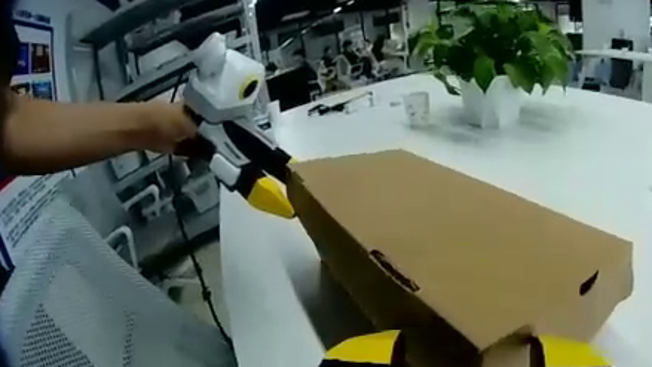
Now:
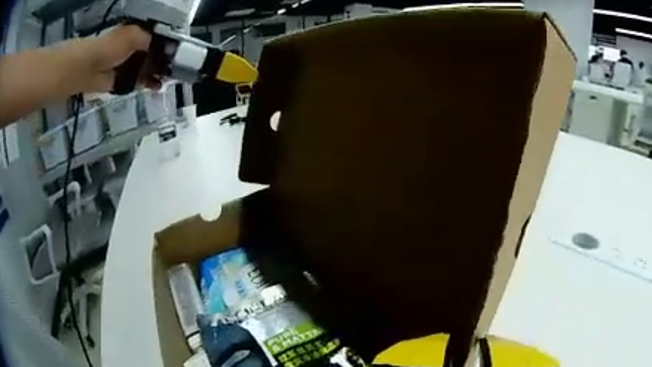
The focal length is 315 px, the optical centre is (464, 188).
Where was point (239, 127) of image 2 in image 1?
[329, 117]
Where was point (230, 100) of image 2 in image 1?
[306, 96]
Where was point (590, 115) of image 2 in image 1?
out of view
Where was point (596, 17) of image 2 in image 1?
out of view
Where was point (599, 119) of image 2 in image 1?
out of view
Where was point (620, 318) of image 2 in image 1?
out of view
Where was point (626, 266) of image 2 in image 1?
out of view
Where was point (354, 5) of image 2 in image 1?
out of view
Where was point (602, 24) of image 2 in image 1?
out of view
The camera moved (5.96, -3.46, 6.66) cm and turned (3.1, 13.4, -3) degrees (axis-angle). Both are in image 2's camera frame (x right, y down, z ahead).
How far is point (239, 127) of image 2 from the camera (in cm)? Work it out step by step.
Same point in image 1: (329, 117)
Lens distortion: too large to triangulate
Depth by eye ≈ 87.7 cm
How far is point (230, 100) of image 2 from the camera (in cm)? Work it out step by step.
Same point in image 1: (306, 96)
Lens distortion: too large to triangulate
Depth by eye ≈ 211.1 cm
